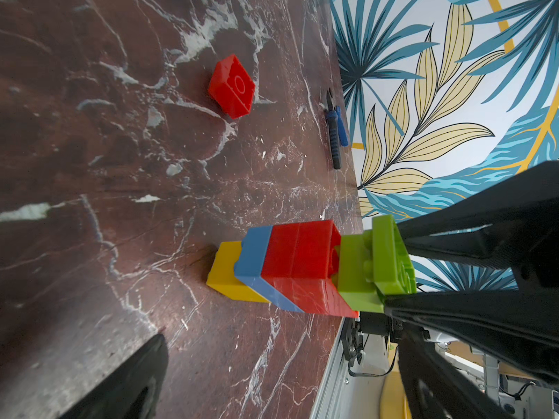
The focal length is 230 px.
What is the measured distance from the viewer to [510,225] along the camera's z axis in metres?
0.115

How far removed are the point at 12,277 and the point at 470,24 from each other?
32.75 inches

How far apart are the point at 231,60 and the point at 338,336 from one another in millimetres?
424

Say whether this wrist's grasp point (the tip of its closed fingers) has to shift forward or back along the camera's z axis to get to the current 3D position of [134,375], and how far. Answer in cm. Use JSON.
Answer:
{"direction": "back", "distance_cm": 2.2}

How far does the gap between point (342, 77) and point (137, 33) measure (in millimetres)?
670

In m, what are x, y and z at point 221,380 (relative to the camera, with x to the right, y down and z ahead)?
(-0.043, 0.120, 0.178)

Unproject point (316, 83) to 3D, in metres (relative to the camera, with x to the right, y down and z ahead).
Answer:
(0.073, -0.230, 0.458)

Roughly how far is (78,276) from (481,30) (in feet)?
2.688

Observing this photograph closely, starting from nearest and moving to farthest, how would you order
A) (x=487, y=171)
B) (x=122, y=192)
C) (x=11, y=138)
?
(x=11, y=138)
(x=122, y=192)
(x=487, y=171)

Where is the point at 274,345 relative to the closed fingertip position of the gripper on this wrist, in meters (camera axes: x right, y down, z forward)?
(-0.007, 0.081, 0.148)

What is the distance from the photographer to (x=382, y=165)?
0.705m

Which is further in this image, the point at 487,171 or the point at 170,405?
the point at 487,171

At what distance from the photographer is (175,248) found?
0.155 meters

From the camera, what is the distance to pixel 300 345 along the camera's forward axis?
0.959 feet

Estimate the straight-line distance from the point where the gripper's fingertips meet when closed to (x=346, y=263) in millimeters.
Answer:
49

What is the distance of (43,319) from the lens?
99 mm

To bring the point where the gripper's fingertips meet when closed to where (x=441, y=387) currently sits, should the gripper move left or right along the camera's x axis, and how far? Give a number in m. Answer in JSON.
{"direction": "right", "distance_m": 0.047}

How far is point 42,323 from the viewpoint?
9.9 centimetres

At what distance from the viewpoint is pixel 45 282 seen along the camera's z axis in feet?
0.331

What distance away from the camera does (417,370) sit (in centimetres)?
8.2

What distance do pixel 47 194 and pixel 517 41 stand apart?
82.9 centimetres

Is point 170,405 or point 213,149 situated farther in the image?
point 213,149

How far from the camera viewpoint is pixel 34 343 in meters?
0.096

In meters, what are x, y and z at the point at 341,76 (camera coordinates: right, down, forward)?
(0.187, -0.371, 0.696)

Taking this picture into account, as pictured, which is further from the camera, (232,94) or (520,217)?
(232,94)

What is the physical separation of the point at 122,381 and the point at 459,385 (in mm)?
97

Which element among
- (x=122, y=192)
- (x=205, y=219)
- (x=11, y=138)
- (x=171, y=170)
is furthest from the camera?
(x=205, y=219)
